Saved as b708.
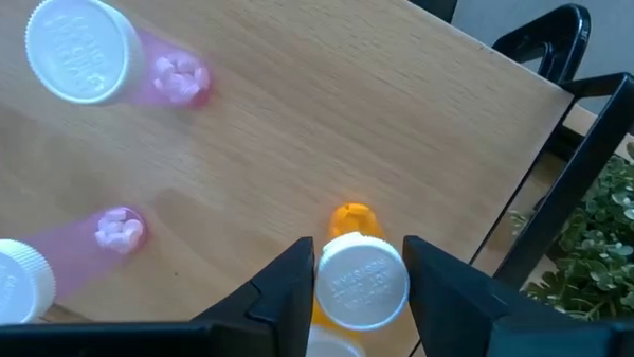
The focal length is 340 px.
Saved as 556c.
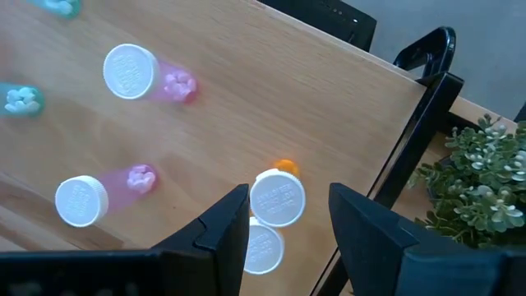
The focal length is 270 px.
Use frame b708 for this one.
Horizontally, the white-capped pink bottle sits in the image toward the left.
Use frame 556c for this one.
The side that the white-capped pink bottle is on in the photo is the left.
